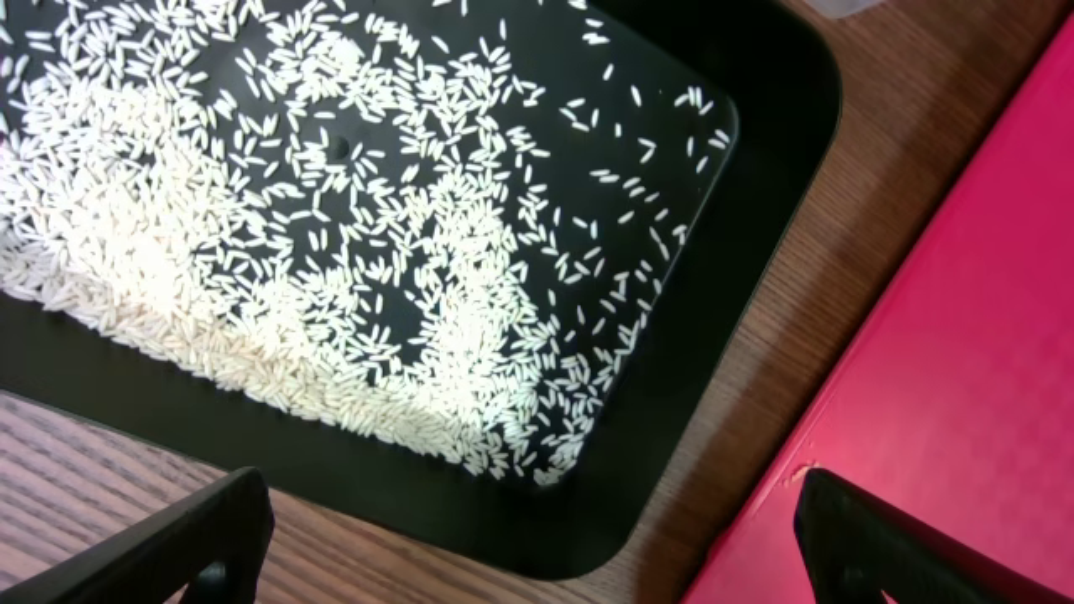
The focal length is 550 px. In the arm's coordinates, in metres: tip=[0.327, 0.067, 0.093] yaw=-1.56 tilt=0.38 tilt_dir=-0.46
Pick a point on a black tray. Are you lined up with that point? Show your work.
Black tray: at (546, 534)
Going straight down, the gripper lands at: (484, 366)
Offset right in the image ~ 0.019 m
Offset up in the image ~ -0.056 m
Image right, in the arm's axes = (cos(yaw), sin(yaw)) = (cos(-1.56), sin(-1.56)) = (0.011, -1.000)
Image up, in the arm's axes = (-sin(yaw), cos(yaw)) = (1.000, 0.011)
Move = offset right * image right + offset up * image up = 0.019 * (0.011, -1.000) + (-0.056) * (1.000, 0.011) = (-0.056, -0.020) m
Target = tip + move = (0.327, 0.067) + (-0.056, -0.020) = (0.271, 0.047) m
Distance to move = sqrt((-0.056)**2 + (-0.020)**2) = 0.059 m
Lined up (within 0.02 m)? 0.059 >= 0.02, so no
